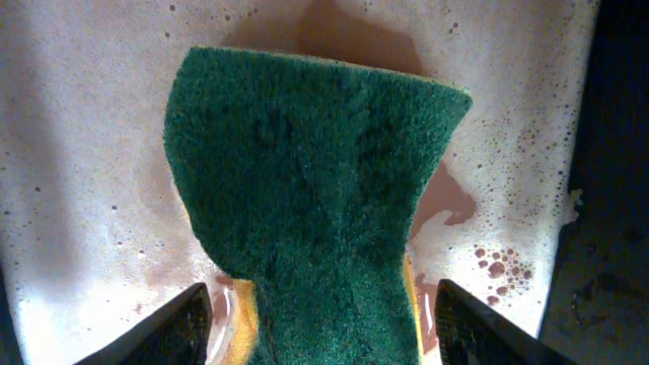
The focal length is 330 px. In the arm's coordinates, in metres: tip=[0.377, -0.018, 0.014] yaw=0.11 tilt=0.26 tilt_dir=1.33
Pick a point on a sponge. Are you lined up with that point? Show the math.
Sponge: pixel (303, 193)
Going straight down, the gripper lands at: (322, 299)
Gap right in the picture ~ -0.006 m
Gap up in the picture ~ 0.032 m
Picture right, in the arm's axes = (cos(yaw), sin(yaw)) = (cos(0.11), sin(0.11)) = (0.994, 0.110)
Picture up, in the arm's axes = (-sin(yaw), cos(yaw)) = (-0.110, 0.994)
Move = gap right * picture right + gap up * picture up = -0.006 * (0.994, 0.110) + 0.032 * (-0.110, 0.994) = (-0.009, 0.031) m
New position = tip + move = (0.377, -0.018) + (-0.009, 0.031) = (0.368, 0.013) m
Length of the move = sqrt((-0.009)**2 + 0.031**2) = 0.032 m
Lined up (within 0.02 m)? 0.032 >= 0.02, so no
